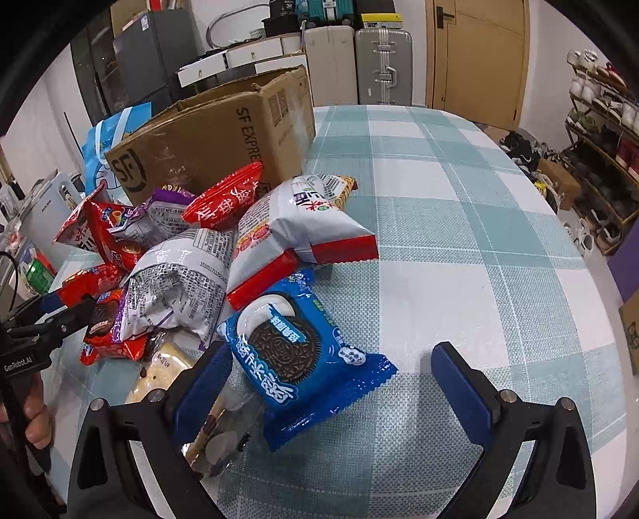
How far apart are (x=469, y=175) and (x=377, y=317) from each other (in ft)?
0.659

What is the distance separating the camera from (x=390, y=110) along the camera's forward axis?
1.223 feet

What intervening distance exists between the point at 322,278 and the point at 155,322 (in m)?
0.108

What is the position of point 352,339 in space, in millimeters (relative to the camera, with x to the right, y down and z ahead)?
(11, 34, 128)

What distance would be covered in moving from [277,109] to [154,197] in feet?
0.345

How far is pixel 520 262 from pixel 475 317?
7.2 centimetres

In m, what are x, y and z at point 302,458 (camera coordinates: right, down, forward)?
(-0.013, 0.085, 0.091)

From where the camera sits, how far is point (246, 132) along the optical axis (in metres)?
0.140

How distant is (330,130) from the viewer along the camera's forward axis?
1.027ft

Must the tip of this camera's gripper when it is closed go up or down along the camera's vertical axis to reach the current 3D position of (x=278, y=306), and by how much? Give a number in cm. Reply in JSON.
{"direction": "up", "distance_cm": 2.2}

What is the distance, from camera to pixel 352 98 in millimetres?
1318

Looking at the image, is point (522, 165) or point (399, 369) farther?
point (522, 165)

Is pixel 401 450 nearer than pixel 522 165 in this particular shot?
Yes

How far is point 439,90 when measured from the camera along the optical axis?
1.507 meters

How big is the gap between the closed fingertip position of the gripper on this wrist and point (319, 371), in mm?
35

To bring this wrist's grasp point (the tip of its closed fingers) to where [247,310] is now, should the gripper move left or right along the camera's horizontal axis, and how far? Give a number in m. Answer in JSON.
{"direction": "left", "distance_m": 0.042}

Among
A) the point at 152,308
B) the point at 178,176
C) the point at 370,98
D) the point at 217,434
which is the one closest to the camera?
the point at 217,434

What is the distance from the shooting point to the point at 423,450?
0.287ft

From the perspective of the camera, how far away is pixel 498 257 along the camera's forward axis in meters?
0.151

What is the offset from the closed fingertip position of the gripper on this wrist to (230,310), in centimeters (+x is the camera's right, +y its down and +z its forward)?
(-6.4, -1.5, 1.5)

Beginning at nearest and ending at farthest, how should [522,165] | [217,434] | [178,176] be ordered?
[217,434] → [178,176] → [522,165]

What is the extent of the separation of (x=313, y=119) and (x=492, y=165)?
23.2cm

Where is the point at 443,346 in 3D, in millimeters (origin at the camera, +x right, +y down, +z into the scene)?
(51, 32, 99)

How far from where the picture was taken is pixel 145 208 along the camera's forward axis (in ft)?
0.440

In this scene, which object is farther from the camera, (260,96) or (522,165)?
(522,165)

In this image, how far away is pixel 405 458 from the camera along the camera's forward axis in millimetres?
87

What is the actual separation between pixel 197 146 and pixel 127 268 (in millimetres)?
118
